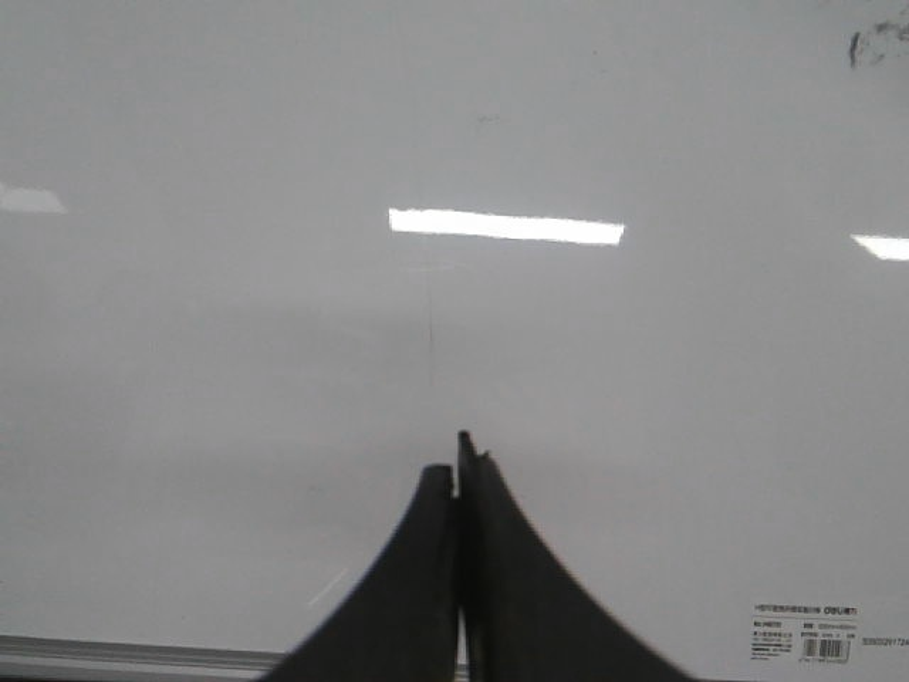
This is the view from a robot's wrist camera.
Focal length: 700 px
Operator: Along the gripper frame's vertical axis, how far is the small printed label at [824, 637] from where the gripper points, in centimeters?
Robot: down 17.8 cm
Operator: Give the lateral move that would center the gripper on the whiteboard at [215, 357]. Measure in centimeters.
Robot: left 10.8 cm
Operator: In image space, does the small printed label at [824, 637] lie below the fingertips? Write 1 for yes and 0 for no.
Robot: 1
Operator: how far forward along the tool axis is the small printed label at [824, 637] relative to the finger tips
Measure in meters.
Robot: 0.157 m
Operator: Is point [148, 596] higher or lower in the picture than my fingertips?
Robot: lower
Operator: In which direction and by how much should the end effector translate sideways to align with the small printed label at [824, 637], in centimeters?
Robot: right 16.9 cm
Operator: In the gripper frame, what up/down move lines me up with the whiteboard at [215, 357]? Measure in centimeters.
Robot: down 5.1 cm
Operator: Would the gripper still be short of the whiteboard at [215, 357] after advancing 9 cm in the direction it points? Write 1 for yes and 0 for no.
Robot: 1
